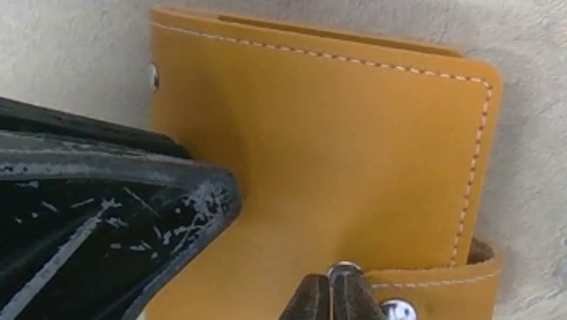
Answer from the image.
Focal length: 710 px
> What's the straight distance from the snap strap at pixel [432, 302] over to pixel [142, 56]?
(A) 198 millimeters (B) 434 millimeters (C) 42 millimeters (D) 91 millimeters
(D)
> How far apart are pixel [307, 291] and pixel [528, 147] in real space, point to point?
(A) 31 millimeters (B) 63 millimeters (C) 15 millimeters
(B)
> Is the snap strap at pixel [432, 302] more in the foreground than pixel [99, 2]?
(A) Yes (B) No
(A)
